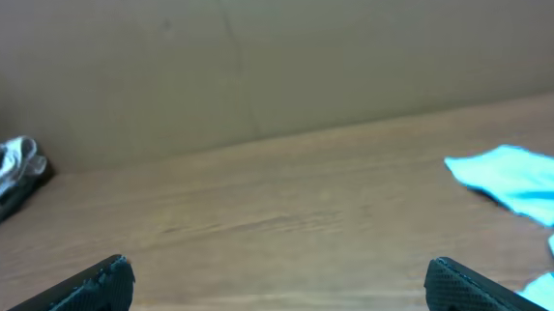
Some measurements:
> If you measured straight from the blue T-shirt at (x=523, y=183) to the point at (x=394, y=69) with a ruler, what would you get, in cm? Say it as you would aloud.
Twenty-nine centimetres
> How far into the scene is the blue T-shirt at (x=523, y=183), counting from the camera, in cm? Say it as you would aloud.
Thirty-five centimetres
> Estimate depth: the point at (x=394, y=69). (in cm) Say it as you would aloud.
Fifty-seven centimetres
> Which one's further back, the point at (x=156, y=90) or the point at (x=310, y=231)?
The point at (x=156, y=90)
